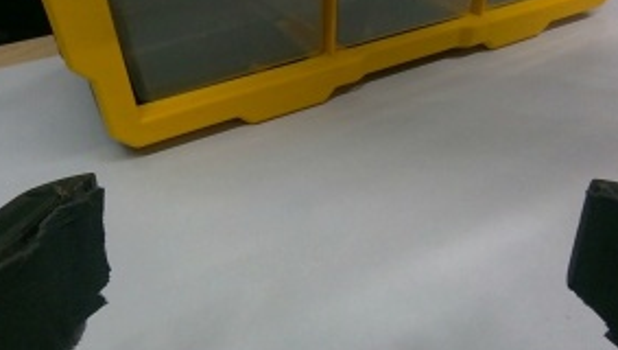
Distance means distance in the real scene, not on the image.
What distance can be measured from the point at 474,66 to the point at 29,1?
1.706 meters

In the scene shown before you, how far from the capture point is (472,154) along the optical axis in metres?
0.259

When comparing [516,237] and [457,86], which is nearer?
[516,237]

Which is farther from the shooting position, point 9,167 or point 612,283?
point 9,167

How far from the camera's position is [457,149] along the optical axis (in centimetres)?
26.1

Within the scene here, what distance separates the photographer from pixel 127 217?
22.4 centimetres

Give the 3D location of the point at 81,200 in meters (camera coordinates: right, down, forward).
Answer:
(-0.035, 0.004, 0.072)

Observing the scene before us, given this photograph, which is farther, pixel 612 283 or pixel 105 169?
pixel 105 169

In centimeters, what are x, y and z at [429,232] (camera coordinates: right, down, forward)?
(5.4, 2.6, 21.5)

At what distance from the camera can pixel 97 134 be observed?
27.5 cm

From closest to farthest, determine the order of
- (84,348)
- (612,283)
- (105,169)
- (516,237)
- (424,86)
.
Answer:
1. (612,283)
2. (84,348)
3. (516,237)
4. (105,169)
5. (424,86)

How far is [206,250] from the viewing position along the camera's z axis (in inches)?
8.21

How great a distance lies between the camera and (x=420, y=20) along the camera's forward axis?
31.7 cm

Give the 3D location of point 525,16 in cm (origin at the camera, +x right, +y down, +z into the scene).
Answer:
(15.5, -11.4, 34.5)

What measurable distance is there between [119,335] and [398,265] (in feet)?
0.378

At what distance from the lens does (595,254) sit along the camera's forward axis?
0.254 ft

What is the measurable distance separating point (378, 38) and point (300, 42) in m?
0.058

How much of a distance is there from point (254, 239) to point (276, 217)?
0.016 m

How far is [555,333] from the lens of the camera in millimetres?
177

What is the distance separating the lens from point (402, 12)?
305 mm

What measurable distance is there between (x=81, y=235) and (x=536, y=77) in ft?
1.039

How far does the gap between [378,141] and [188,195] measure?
0.108 metres

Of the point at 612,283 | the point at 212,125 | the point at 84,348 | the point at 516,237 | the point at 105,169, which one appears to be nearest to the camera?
the point at 612,283
